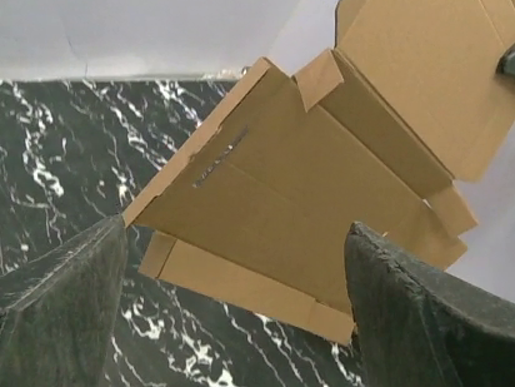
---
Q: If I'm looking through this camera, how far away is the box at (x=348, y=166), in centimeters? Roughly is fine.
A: Relative to the camera, the box at (x=348, y=166) sits at a depth of 35 cm.
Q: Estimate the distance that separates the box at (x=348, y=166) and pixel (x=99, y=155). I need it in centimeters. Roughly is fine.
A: The box at (x=348, y=166) and pixel (x=99, y=155) sit about 37 cm from each other.
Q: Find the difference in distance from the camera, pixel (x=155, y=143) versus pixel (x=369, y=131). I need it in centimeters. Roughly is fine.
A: From the viewpoint, pixel (x=155, y=143) is farther than pixel (x=369, y=131) by approximately 35 cm.
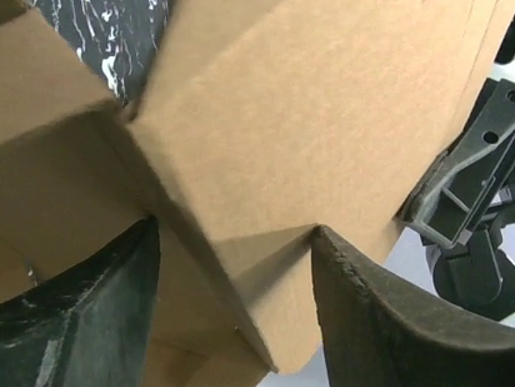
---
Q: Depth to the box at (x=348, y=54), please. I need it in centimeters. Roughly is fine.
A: Measured from the camera, the box at (x=348, y=54) is 11 cm away.
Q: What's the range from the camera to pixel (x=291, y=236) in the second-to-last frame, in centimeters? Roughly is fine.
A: Judging by eye, pixel (x=291, y=236) in the second-to-last frame is 37 cm from the camera.
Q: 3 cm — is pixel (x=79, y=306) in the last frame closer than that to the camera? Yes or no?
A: No.
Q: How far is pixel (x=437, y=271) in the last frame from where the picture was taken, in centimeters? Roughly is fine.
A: Pixel (x=437, y=271) in the last frame lies at roughly 37 cm from the camera.
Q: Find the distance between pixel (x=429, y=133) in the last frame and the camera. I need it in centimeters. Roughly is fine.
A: The depth of pixel (x=429, y=133) in the last frame is 20 cm.
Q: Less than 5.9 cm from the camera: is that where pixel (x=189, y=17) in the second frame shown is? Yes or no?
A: No.
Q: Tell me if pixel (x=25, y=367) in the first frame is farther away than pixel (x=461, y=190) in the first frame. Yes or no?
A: No.
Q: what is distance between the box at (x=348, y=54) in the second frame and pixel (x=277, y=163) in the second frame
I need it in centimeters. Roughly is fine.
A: Pixel (x=277, y=163) in the second frame lies at a distance from the box at (x=348, y=54) in the second frame of about 3 cm.
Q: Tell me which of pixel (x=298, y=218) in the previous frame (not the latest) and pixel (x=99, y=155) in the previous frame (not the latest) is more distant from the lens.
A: For pixel (x=298, y=218) in the previous frame (not the latest) versus pixel (x=99, y=155) in the previous frame (not the latest), the deeper object is pixel (x=99, y=155) in the previous frame (not the latest).
